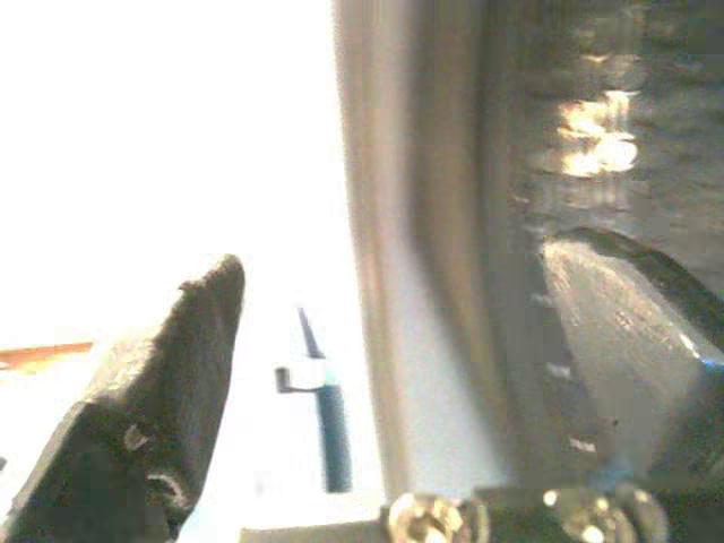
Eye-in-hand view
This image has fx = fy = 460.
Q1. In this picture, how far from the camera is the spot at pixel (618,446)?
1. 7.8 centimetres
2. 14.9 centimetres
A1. 1

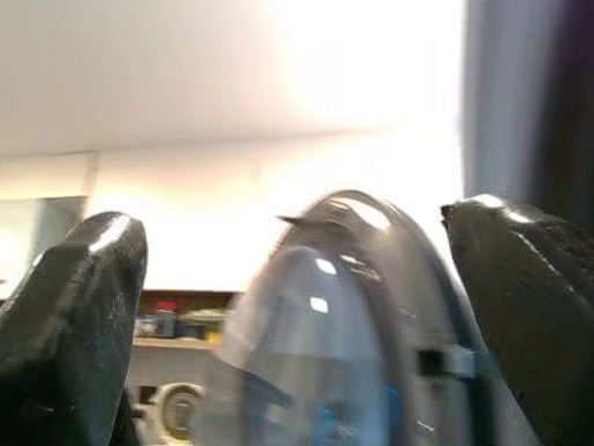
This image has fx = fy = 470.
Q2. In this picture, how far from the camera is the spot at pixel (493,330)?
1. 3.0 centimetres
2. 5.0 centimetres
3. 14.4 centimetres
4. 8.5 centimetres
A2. 4

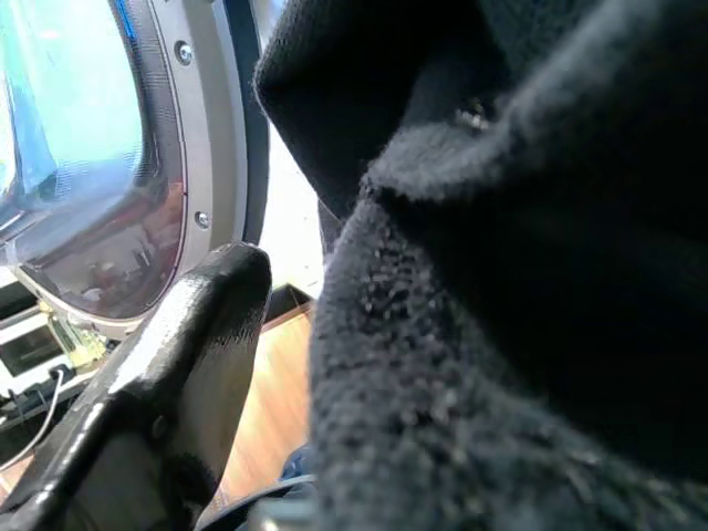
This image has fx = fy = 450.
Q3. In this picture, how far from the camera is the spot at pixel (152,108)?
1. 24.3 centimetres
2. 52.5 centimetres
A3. 1

